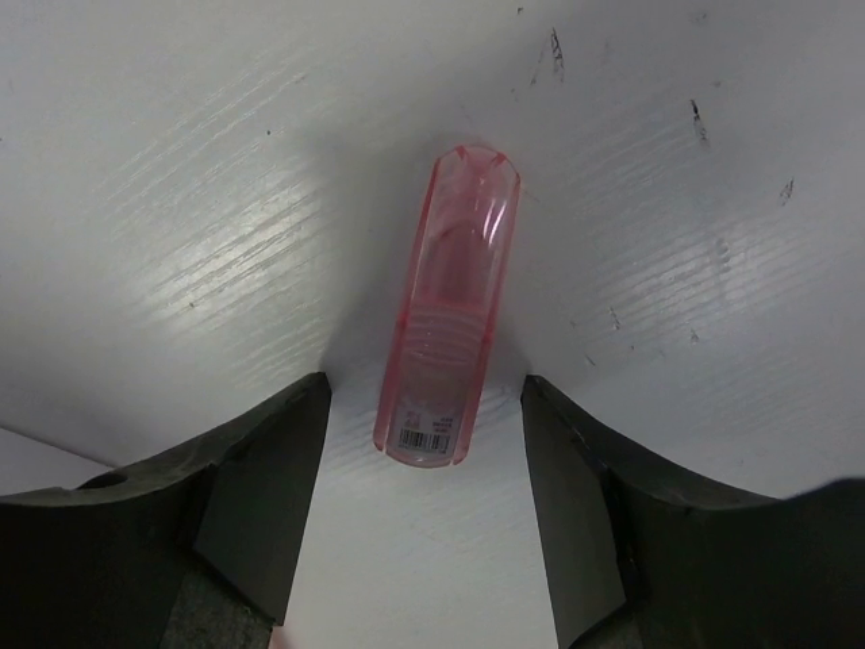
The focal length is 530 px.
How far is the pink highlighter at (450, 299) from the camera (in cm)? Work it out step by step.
Physical size ≈ 8.4 cm
Opposite edges: (415, 466), (484, 147)
Size in the image = sqrt((484 - 415)^2 + (466 - 147)^2) = 326 px
Depth = focal length * physical size / size in the image = 530 * 8.4 / 326 = 13.7 cm
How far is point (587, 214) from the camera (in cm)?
13.1
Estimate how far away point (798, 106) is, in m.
0.120
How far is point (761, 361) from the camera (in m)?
0.145
